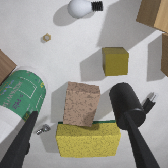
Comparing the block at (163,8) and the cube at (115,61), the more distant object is the cube.
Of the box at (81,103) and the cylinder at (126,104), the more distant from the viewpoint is the box.
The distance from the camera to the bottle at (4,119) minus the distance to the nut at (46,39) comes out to -7 cm.
